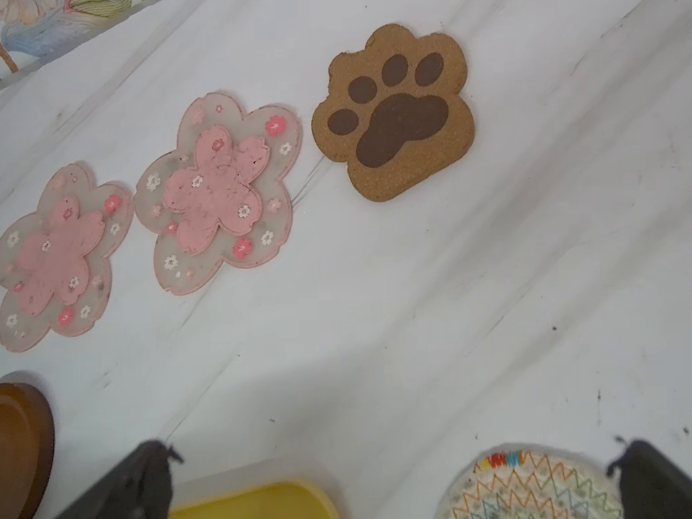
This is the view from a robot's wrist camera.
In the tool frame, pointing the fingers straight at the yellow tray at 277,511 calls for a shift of 60 millimeters to the left and 170 millimeters down.
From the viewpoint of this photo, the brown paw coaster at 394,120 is 312 millimeters away.
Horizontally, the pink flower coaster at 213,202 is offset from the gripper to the left.
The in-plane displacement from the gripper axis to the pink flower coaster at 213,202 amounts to 130 millimeters to the left and 67 millimeters down.
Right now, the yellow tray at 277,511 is 204 millimeters from the gripper tips.
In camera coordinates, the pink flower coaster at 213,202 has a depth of 350 millimeters.
